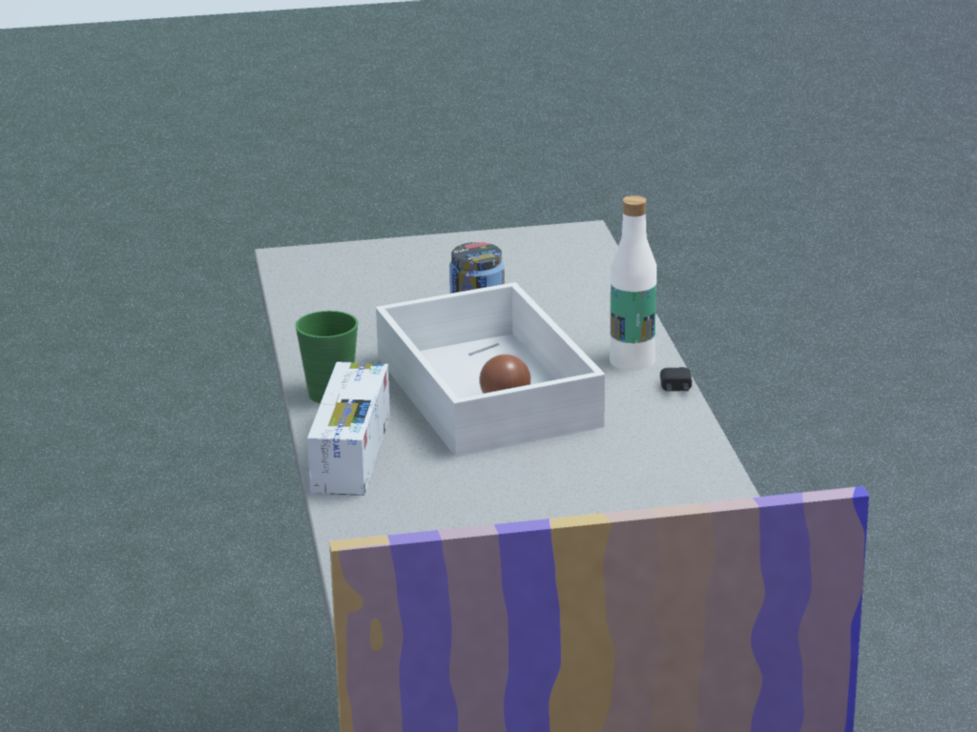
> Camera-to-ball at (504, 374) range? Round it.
It's roughly 2.9 metres from the lens.
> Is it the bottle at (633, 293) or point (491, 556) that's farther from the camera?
Farther: the bottle at (633, 293)
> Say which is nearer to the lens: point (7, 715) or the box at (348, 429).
It's the box at (348, 429).
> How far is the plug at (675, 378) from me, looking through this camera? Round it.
It's roughly 3.0 metres from the lens.
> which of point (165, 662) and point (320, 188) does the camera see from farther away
The more distant is point (320, 188).
